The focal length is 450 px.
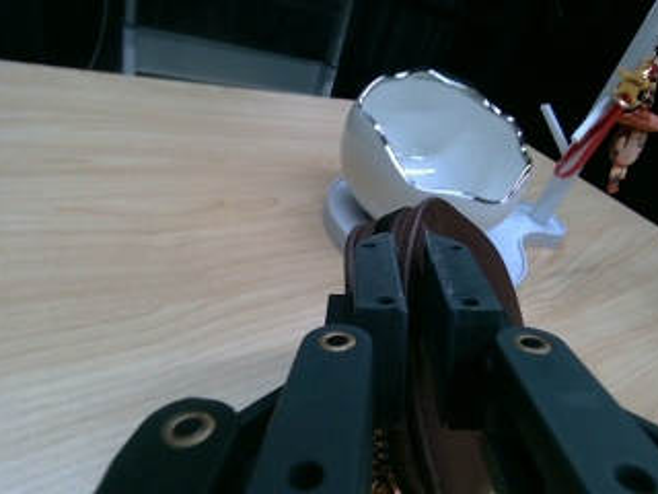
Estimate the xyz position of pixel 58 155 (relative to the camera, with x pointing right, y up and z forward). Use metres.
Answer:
(-0.184, 0.062, 0.316)

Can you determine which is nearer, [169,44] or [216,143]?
[216,143]

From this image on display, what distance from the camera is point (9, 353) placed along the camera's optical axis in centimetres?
19.3

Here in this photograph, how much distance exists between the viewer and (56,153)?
31.7cm

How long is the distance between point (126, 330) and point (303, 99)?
0.416 m

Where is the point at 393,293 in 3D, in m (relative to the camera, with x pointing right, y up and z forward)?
(0.012, -0.009, 0.083)

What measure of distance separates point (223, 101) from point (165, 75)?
4.283 ft

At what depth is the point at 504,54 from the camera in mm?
1447

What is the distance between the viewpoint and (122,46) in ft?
4.931

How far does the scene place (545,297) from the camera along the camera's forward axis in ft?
1.110

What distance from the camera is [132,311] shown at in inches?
8.92

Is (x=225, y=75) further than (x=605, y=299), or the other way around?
(x=225, y=75)

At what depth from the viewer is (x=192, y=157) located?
364 mm

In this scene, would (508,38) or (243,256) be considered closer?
(243,256)

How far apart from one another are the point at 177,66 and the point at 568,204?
1.481 metres

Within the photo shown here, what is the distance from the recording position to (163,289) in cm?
24.3

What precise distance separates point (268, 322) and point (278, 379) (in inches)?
1.46
